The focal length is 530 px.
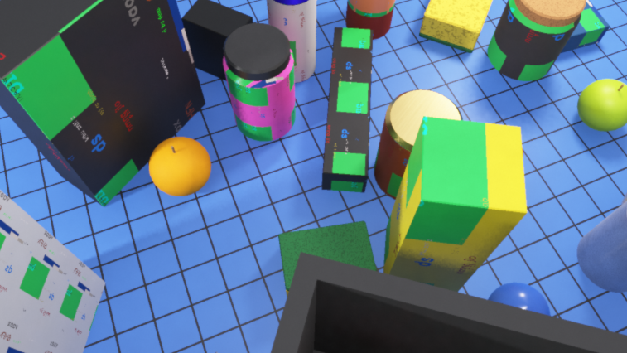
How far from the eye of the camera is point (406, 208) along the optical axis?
1.343ft

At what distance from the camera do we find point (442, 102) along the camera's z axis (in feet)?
1.634

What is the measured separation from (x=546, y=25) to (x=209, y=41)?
371 mm

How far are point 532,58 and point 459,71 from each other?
89 millimetres

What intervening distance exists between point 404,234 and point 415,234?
0.50 inches

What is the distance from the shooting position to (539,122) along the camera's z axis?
2.037 feet

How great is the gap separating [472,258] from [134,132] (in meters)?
0.349

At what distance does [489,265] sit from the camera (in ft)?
1.760

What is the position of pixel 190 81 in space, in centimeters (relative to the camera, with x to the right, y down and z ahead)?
(-13.4, -10.3, 57.6)

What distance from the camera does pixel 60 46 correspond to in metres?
0.404

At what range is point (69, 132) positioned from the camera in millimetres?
462

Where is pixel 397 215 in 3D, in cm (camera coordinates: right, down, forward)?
(7.4, 3.5, 46.6)

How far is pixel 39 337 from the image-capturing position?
41.6cm

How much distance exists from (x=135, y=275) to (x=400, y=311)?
1.030 feet

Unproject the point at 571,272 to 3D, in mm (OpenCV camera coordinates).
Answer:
(264, 98, 534)

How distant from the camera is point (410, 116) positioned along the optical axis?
1.607ft

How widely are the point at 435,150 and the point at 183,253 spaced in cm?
29.8

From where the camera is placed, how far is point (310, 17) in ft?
1.825

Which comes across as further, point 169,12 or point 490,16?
point 490,16
